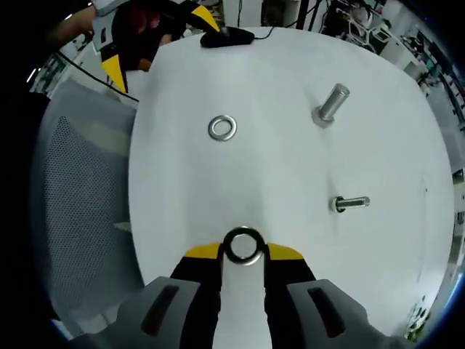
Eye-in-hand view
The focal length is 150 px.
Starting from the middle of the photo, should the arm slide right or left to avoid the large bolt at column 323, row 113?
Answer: left
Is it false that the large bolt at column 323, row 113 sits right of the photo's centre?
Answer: no
